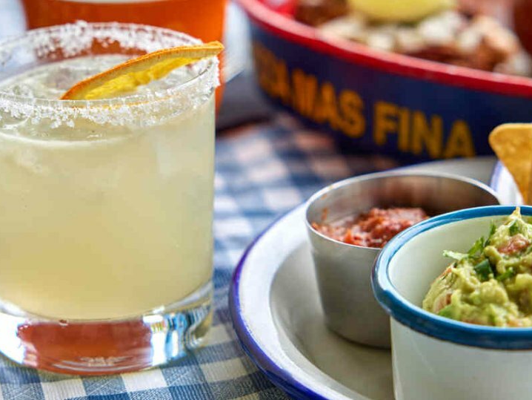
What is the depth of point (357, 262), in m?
0.525
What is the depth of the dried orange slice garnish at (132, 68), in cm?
47.7
